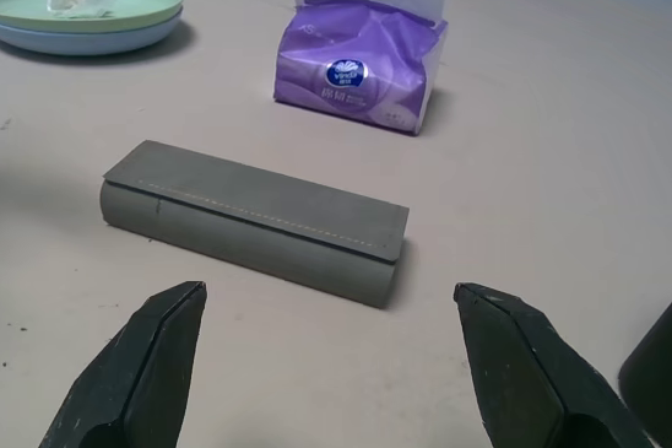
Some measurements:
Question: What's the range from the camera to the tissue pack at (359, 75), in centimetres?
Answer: Estimated at 35 centimetres.

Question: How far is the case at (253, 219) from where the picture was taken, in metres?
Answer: About 0.23 metres.

